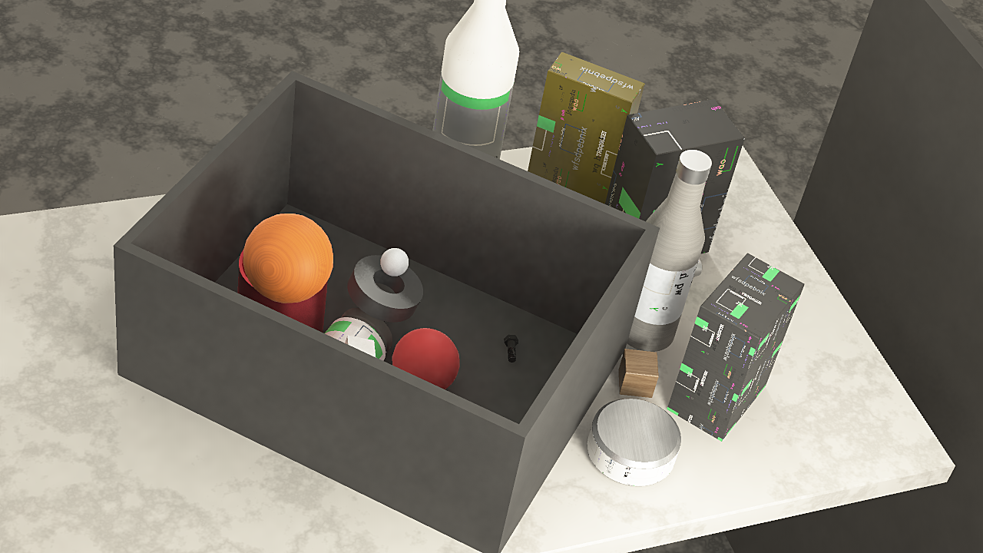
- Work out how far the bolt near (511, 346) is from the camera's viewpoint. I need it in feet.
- 5 ft
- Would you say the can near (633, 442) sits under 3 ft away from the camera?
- no
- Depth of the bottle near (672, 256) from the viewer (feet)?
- 5 ft
